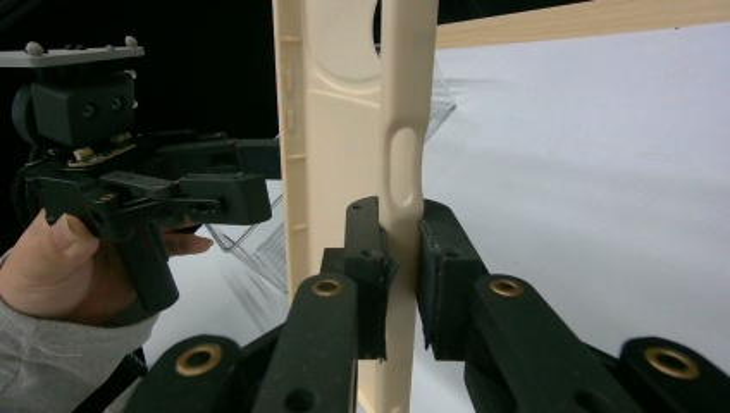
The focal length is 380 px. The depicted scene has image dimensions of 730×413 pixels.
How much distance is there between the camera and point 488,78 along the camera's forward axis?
381 millimetres

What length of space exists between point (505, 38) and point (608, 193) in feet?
0.965

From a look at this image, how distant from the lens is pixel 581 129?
0.274 metres

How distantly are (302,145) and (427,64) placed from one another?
0.256 ft

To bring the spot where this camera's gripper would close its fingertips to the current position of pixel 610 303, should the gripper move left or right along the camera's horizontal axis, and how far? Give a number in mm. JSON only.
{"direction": "right", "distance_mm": 117}

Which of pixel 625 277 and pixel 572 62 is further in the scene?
pixel 572 62

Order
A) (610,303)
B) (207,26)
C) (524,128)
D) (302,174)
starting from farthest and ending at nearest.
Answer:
(207,26) > (524,128) > (610,303) > (302,174)

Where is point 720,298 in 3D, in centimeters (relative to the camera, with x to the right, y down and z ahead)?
(16.1, 4.2, 16.8)

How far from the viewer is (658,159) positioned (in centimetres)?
22.6

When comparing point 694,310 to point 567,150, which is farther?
point 567,150

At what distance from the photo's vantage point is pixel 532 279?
220 mm

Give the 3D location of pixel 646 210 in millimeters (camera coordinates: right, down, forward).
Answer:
(160, 3, 211)

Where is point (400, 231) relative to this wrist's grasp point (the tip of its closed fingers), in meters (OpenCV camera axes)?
(-0.001, -0.001, -0.033)

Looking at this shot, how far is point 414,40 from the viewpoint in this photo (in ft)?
0.217

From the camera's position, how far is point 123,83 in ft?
0.731

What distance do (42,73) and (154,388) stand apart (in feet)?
0.724

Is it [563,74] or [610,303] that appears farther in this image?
[563,74]

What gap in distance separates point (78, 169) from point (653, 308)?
0.973ft

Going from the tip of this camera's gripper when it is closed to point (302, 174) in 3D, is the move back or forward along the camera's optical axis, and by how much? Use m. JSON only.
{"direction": "forward", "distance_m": 0.031}

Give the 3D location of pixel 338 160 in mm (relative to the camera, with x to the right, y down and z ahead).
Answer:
(-8, -14, 114)

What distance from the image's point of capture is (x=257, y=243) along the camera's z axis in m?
0.408

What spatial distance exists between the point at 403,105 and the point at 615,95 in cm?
28.1

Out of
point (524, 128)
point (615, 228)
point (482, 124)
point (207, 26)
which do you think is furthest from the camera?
point (207, 26)

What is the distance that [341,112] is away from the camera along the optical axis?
4.21 inches

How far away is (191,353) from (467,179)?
0.276 m

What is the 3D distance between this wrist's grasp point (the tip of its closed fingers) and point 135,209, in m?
0.131

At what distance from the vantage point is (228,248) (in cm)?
30.0
